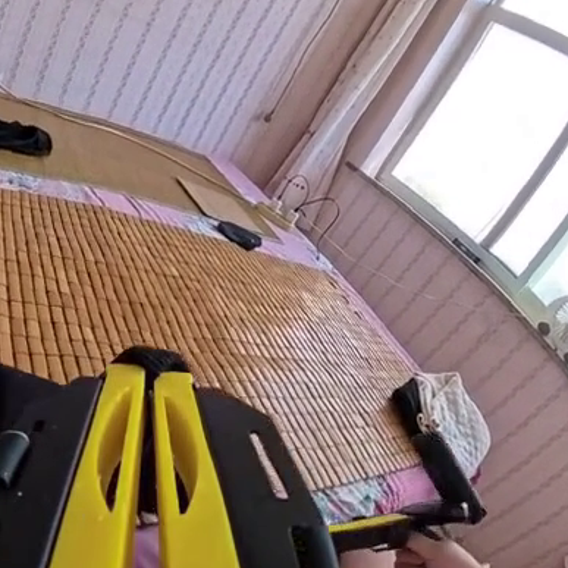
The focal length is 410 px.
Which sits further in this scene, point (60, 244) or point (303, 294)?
point (303, 294)

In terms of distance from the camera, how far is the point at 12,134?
1.082 metres

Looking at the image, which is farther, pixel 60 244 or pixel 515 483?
pixel 515 483

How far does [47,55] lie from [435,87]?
2.151 meters

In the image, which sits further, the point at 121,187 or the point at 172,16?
the point at 172,16

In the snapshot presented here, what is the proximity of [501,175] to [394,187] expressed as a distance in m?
0.642

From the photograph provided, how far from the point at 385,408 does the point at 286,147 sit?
1925 mm

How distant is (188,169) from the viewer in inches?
73.40

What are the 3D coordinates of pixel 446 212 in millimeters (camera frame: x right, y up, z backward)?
(957, 431, -2397)

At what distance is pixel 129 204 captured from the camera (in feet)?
3.922

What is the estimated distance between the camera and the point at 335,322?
140.2cm

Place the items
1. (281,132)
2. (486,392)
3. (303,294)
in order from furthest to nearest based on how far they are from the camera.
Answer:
(281,132), (486,392), (303,294)

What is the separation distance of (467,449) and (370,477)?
45.9 centimetres

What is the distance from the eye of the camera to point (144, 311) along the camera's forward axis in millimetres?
803

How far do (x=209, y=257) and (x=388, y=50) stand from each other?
1.847m

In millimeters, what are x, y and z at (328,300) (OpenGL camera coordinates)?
(161, -56, -1536)

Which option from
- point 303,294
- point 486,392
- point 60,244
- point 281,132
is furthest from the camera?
point 281,132

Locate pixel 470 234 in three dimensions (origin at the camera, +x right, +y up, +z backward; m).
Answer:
(1.054, 0.301, -2.291)

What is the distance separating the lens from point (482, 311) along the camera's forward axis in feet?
6.635

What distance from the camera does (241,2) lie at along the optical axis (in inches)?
74.48

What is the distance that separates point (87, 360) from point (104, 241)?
415 mm

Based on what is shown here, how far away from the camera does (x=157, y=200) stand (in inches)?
53.33

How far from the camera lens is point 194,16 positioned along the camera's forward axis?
5.977ft
